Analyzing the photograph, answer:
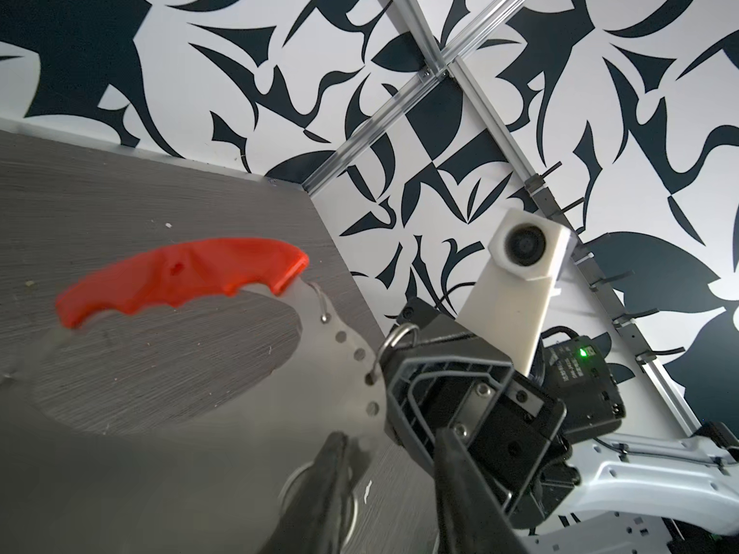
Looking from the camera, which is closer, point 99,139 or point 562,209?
point 99,139

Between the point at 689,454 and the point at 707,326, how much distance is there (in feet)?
1.312

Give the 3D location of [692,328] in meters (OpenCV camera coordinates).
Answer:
(0.592, 0.089, 0.558)

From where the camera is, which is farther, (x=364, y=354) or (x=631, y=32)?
(x=631, y=32)

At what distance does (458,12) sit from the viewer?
592 millimetres

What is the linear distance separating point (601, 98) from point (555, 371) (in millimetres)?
609

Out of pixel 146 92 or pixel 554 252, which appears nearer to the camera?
pixel 554 252

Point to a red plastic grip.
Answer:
(181, 280)

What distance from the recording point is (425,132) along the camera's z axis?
0.731m

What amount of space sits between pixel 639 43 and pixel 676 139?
176 millimetres

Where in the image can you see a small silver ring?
[398, 335]

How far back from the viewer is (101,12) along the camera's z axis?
34.4 cm

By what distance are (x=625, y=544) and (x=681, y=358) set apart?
16.28 inches

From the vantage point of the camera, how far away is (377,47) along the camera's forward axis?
58.4 cm

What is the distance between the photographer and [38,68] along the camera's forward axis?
1.170ft

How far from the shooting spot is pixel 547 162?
2.062 ft

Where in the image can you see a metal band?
(355, 355)

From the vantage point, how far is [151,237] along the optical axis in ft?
1.405

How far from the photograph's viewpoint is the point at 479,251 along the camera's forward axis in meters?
0.714

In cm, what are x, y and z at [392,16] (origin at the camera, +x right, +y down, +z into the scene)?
(4.1, -41.7, 53.7)
